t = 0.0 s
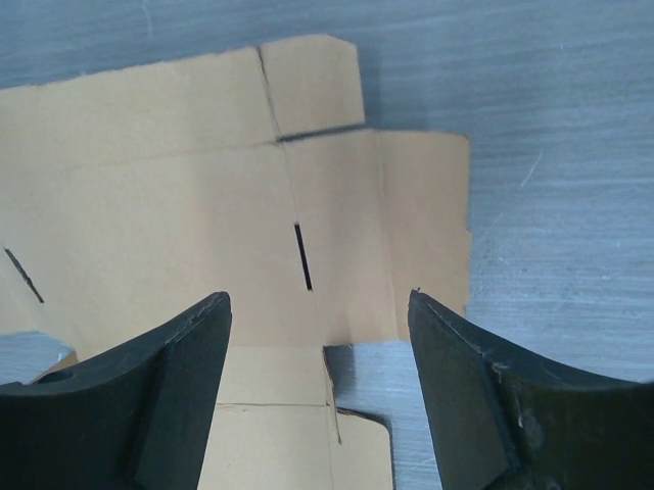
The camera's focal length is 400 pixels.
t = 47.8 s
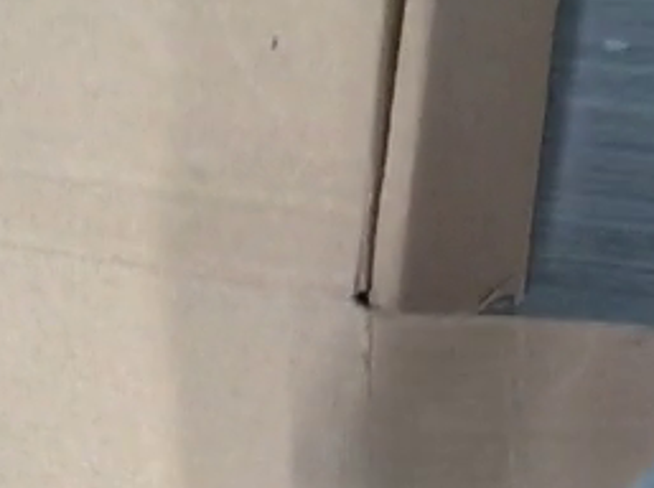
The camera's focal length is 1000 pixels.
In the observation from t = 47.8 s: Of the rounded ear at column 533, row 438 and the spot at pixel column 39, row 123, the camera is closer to the rounded ear at column 533, row 438.
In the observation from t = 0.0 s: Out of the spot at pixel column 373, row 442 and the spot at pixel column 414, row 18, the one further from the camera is the spot at pixel column 373, row 442.
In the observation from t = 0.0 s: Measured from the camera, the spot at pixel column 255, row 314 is 34.8 cm away.
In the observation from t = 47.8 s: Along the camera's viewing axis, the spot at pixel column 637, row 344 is 15.0 cm out.
